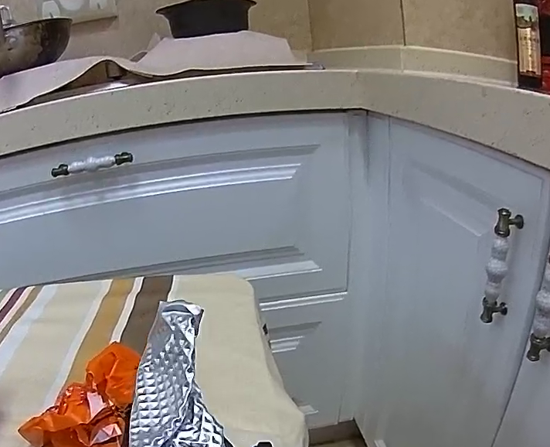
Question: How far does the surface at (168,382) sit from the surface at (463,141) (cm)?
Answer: 46.7 centimeters

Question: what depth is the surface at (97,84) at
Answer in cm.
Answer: 67.4 centimeters

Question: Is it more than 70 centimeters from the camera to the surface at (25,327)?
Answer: No

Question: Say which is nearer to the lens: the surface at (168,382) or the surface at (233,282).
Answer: The surface at (168,382)

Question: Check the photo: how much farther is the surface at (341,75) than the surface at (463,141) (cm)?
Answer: 19.2 centimeters

